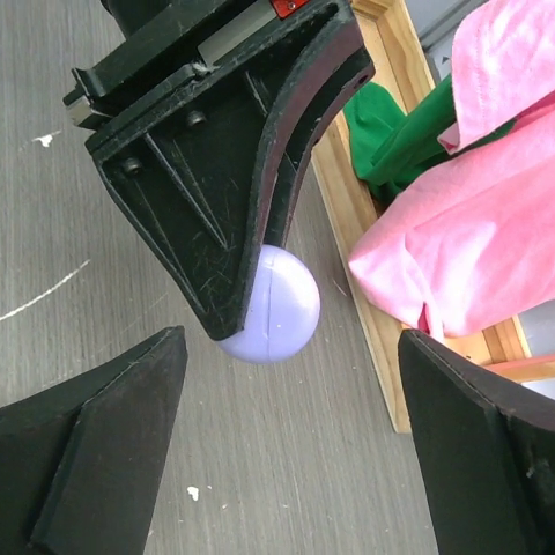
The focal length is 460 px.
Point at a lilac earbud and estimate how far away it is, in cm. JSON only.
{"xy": [282, 318], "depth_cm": 17.4}
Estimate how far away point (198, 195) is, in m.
0.16
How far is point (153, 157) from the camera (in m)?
0.16
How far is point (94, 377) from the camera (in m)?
0.10
